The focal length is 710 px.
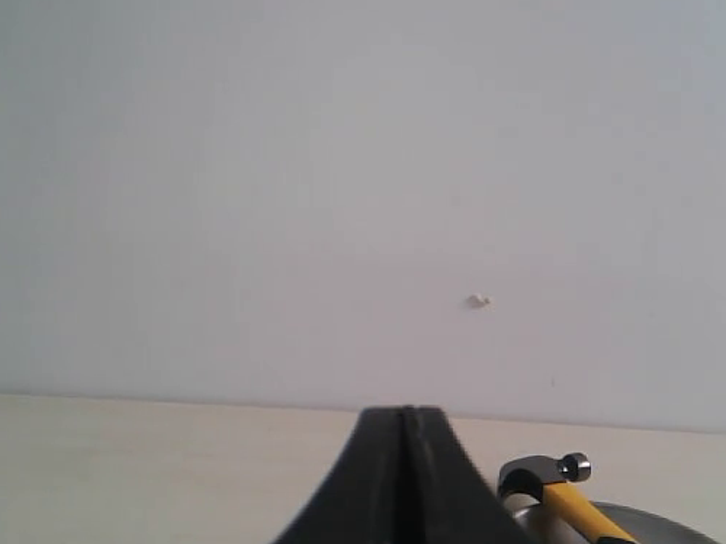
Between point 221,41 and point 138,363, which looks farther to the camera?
point 138,363

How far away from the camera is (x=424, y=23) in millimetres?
624

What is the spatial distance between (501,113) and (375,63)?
0.405 feet

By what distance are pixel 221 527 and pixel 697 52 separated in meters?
0.568

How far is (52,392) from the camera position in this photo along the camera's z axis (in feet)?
2.355

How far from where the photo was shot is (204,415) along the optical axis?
0.697 meters

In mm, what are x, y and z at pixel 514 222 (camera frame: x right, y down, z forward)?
(146, -47, 680)

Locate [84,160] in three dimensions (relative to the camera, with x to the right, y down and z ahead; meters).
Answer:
(-0.246, -0.099, 0.652)

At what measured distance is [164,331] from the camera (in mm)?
703

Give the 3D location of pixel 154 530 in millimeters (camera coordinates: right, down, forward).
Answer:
(-147, 183, 520)

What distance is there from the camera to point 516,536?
0.258 feet

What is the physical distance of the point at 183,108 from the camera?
641 millimetres

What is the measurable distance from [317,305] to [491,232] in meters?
0.183

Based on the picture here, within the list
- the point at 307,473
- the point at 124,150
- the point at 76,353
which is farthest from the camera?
the point at 76,353

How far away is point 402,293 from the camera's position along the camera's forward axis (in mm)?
698

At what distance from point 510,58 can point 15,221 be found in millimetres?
468

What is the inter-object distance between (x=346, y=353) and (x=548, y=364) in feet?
0.679

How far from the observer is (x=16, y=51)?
2.047ft

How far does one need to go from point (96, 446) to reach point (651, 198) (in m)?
0.551

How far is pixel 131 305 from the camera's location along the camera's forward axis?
69.4 cm

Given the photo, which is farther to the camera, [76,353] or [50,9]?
[76,353]

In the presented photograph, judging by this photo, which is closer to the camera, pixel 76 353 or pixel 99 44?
pixel 99 44

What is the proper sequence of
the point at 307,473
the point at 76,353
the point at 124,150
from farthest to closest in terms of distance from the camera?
the point at 76,353 > the point at 124,150 > the point at 307,473
